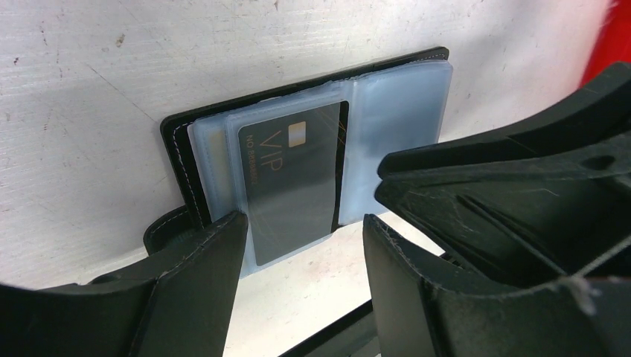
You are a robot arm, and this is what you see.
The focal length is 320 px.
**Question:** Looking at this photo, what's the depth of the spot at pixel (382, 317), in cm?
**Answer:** 10.3 centimetres.

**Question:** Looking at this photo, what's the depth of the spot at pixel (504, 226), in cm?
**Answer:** 13.5 centimetres.

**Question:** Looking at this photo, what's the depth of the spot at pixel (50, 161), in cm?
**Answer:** 10.4 centimetres.

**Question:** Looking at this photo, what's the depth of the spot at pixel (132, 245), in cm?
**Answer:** 13.8 centimetres.

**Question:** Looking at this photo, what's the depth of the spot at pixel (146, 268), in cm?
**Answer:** 8.1 centimetres.

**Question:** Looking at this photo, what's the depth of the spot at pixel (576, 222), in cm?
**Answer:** 12.7 centimetres.

